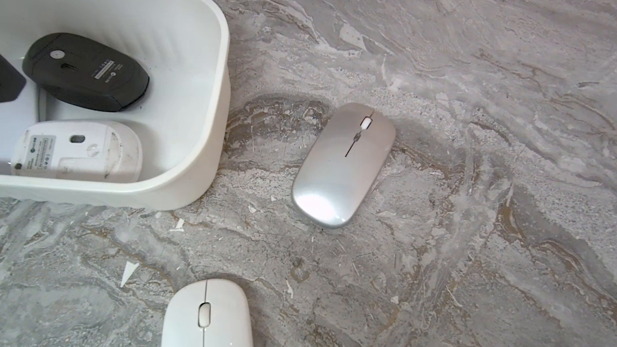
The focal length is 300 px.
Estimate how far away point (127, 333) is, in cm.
21.9
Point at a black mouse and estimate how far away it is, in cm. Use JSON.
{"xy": [87, 75], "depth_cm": 25.1}
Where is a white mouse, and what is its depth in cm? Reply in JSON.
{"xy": [205, 346], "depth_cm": 19.0}
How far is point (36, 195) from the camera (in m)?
0.219
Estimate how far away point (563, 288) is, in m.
0.235
